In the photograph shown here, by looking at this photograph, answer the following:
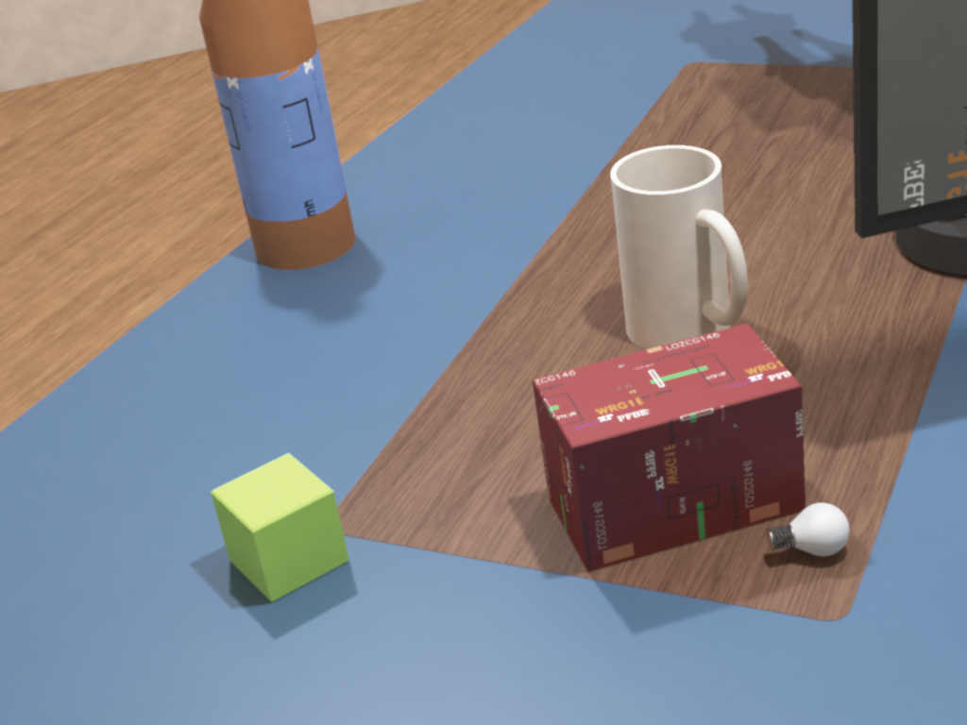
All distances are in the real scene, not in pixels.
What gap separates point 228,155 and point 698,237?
292.5cm

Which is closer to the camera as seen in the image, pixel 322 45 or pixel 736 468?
pixel 736 468

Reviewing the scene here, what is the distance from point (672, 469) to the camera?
80.0 cm

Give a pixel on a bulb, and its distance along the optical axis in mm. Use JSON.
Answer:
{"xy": [812, 531], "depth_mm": 790}

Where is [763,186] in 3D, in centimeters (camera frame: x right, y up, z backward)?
(20.7, 13.0, -116.4)

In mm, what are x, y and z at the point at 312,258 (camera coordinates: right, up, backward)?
(-125, 76, -1148)

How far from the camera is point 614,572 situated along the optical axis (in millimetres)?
816

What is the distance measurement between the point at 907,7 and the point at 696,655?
323 millimetres

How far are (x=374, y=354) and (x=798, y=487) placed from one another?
0.32 metres

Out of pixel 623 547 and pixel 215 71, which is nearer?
pixel 623 547

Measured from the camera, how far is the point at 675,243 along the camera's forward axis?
3.097 feet

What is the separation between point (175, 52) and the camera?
4398 mm

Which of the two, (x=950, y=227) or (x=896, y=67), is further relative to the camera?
(x=950, y=227)

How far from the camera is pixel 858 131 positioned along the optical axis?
76.9 centimetres

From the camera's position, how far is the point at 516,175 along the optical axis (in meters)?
1.24

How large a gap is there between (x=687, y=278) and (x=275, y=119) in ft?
1.05

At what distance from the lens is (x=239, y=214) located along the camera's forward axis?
345.7cm

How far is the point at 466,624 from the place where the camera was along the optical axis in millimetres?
797

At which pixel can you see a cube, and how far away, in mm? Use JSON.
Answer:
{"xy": [280, 526], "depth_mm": 816}
